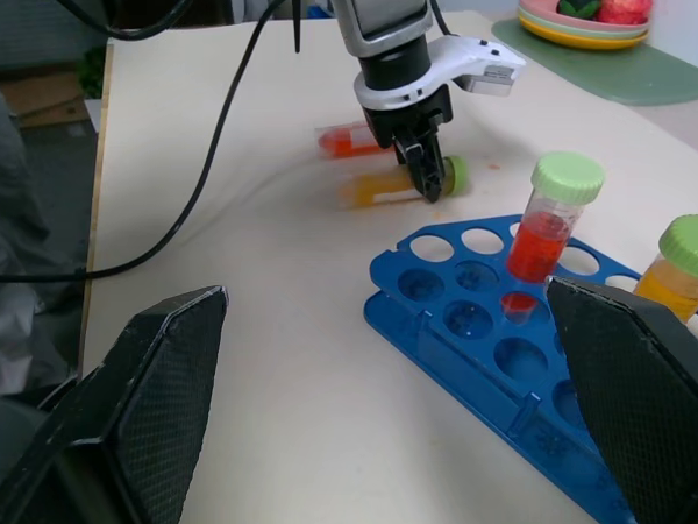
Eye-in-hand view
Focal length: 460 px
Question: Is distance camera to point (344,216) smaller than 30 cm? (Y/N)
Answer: N.

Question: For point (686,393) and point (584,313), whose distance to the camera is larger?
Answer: It's point (584,313).

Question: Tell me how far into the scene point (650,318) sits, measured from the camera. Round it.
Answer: It's 7 cm away.

